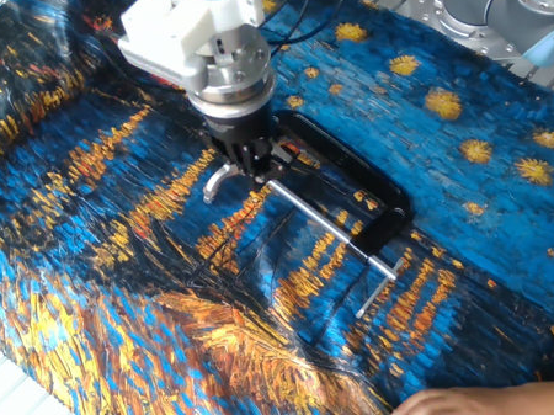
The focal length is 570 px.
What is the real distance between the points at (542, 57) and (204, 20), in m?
0.578
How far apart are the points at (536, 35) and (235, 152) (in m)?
0.501
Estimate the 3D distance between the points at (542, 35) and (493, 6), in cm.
9.9
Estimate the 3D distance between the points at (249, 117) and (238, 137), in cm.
2.7
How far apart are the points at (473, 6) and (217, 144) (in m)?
0.515
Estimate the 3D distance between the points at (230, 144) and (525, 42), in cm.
50.5
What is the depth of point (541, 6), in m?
0.827
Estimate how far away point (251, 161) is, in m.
0.654
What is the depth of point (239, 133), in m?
0.593
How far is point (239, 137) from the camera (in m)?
0.597
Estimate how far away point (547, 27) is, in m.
0.851
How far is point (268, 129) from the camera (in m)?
0.619
